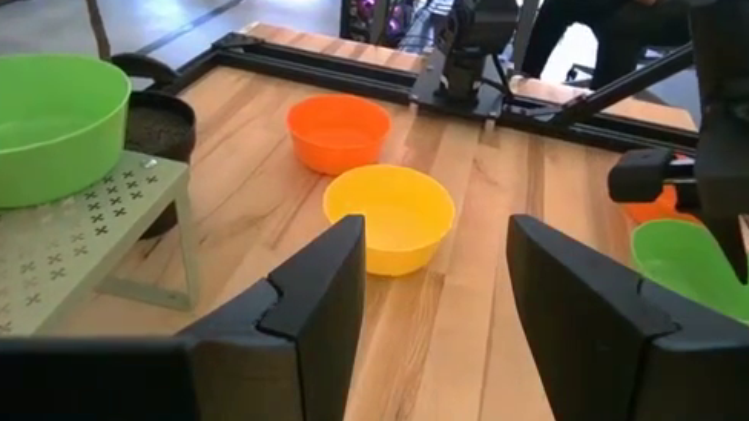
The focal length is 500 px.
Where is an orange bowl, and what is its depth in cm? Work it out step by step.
Pixel: (338, 125)
Opposite edges: (294, 144), (388, 117)
Size in the image = √((388 − 294)² + (144 − 117)²) = 98 px
Actual size ≈ 11.8 cm
Depth = focal length × actual size / size in the image = 500 × 11.8 / 98 = 60.2 cm
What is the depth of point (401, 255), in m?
0.42
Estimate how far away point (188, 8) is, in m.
3.35
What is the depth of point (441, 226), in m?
0.46
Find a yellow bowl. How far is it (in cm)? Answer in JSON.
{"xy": [402, 202], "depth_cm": 50.4}
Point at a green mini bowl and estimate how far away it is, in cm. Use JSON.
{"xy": [676, 251], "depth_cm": 48.4}
